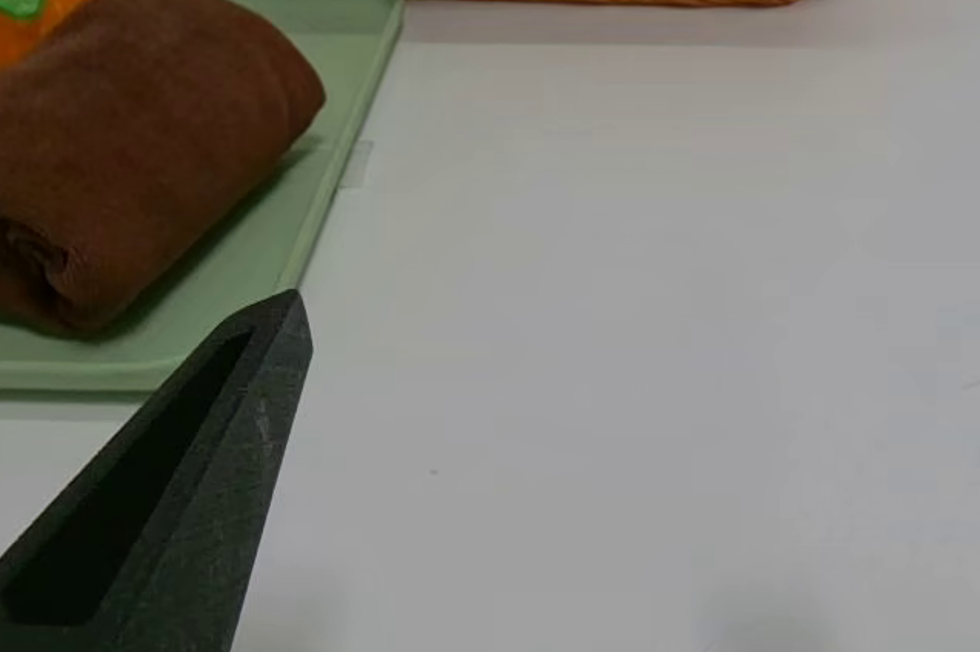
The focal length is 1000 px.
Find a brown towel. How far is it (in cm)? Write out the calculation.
Pixel: (34, 194)
Endpoints: (1, 71), (173, 262)
Apparent size = sqrt((173 - 1)^2 + (262 - 71)^2) = 257 px
True size ≈ 6.7 cm
Depth = focal length * true size / apparent size = 1000 * 6.7 / 257 = 26.1 cm
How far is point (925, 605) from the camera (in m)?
0.219
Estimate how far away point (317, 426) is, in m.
0.259
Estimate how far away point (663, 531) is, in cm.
23.4
